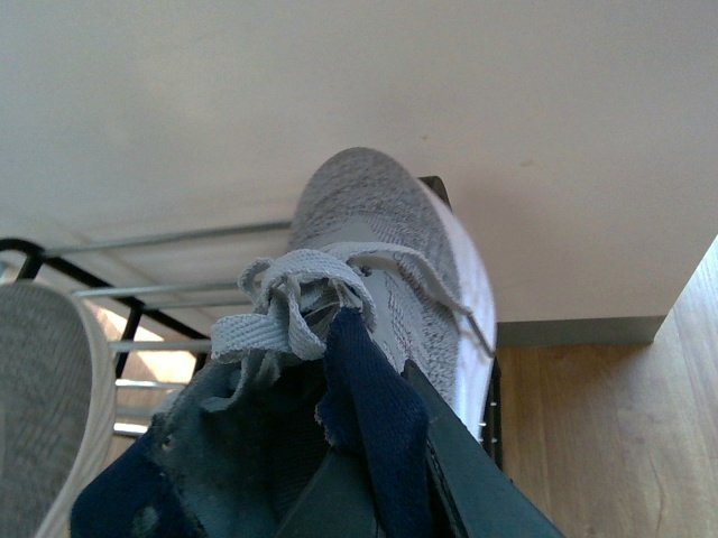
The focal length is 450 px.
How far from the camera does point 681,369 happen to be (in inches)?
26.65

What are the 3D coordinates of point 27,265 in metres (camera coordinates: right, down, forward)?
(-0.352, -0.010, 0.469)

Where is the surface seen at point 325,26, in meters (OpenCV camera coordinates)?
(-0.020, -0.150, 0.268)

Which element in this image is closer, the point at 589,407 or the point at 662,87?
the point at 662,87

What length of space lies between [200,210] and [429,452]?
0.42 metres

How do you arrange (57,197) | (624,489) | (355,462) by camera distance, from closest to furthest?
1. (355,462)
2. (57,197)
3. (624,489)

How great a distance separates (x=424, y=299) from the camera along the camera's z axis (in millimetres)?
148

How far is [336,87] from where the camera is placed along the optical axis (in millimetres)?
306

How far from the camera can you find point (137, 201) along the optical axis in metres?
0.45

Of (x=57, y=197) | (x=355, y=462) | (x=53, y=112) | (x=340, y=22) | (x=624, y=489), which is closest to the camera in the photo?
(x=355, y=462)

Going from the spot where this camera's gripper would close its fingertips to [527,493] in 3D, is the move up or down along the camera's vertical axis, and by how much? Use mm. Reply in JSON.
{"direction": "down", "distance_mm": 306}

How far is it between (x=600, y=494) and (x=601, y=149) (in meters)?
0.53

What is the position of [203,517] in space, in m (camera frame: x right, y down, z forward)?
(-0.032, 0.049, 0.090)

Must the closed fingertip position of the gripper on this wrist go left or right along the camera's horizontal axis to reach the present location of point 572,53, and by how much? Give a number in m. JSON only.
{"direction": "right", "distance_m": 0.126}

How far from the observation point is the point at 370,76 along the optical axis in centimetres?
29.6

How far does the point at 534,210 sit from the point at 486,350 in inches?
11.51

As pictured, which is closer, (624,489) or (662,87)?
(662,87)

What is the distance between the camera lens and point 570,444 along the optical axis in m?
0.68

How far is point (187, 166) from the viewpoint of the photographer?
1.279 ft

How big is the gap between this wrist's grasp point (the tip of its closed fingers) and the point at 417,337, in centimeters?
4.1

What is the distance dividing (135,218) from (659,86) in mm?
477

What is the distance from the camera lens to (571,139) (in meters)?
0.34

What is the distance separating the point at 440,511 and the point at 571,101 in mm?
321

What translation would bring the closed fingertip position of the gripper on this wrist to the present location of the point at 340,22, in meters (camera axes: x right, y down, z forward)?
(-0.019, -0.174, 0.166)

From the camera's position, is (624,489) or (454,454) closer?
(454,454)

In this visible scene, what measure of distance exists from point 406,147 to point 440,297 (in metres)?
0.23

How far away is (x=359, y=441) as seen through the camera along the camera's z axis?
6.8 cm
